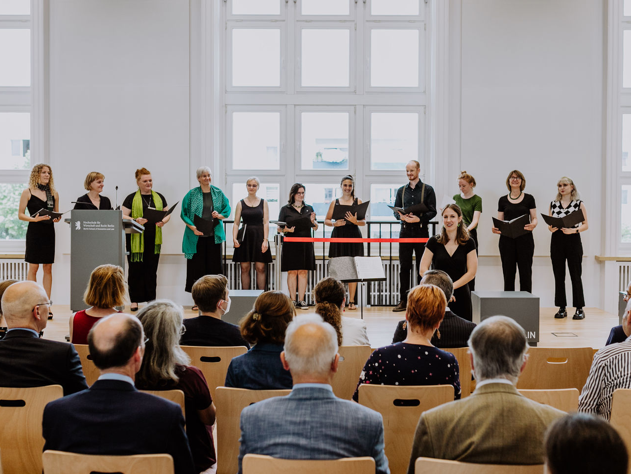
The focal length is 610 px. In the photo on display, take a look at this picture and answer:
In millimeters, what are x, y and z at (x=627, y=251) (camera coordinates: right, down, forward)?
(3834, 178, 7459)

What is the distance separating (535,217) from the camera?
267 inches

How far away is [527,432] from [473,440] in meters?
0.14

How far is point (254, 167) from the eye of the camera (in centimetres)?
798

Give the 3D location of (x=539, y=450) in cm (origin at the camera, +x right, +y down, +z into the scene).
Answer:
(58, 56, 159)

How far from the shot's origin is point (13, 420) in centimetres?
207

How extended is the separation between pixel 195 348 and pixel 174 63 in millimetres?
5470

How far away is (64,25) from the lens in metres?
7.45

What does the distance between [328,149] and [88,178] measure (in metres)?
3.00

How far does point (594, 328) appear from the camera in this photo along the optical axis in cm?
600

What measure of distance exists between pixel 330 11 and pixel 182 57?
1990mm

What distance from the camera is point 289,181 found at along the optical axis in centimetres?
792

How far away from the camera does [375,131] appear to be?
795 cm

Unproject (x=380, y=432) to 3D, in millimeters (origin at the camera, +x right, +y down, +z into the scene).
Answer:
(174, 522, 1637)

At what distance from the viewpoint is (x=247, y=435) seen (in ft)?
5.34

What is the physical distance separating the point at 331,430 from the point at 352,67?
269 inches

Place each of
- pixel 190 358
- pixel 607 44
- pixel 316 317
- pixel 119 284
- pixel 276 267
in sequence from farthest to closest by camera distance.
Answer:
pixel 607 44 → pixel 276 267 → pixel 119 284 → pixel 190 358 → pixel 316 317

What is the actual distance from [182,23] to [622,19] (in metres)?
5.30

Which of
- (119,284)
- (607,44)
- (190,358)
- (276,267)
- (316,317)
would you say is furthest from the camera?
(607,44)

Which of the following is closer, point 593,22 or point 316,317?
point 316,317

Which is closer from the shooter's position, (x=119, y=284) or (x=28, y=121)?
(x=119, y=284)

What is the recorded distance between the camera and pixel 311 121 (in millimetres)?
7978
